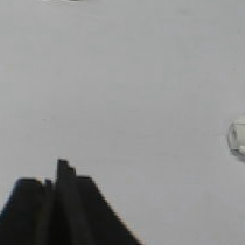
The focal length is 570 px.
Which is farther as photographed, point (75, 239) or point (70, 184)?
point (70, 184)

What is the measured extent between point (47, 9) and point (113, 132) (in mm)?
128

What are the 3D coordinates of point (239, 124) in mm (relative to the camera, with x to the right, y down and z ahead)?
(79, 1, 403)

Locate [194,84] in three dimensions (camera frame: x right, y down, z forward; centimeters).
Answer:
(5.3, -2.9, 43.7)

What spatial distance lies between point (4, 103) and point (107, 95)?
7.6cm

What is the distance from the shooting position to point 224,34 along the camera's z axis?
476 millimetres

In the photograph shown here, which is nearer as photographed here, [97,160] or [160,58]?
[97,160]

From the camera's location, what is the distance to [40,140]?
1.251 ft

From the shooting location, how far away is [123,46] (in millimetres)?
448

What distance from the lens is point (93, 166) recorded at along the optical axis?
377 millimetres

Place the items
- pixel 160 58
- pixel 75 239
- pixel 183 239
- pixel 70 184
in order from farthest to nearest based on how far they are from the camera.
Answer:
1. pixel 160 58
2. pixel 183 239
3. pixel 70 184
4. pixel 75 239

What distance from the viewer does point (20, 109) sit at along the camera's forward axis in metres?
0.393

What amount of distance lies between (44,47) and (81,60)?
1.18 inches

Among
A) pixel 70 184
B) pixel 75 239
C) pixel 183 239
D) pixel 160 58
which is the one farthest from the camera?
pixel 160 58

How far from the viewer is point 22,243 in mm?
94

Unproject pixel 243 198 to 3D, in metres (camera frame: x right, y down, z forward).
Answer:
(0.076, 0.048, 0.384)

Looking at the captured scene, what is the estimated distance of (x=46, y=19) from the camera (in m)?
0.451

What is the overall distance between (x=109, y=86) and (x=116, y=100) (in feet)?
0.043

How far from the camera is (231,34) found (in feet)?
1.568

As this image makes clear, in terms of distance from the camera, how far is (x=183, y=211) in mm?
369

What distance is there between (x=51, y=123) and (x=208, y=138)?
10.9cm

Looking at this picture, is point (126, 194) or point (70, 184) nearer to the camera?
point (70, 184)

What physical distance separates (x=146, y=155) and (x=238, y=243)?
0.078m
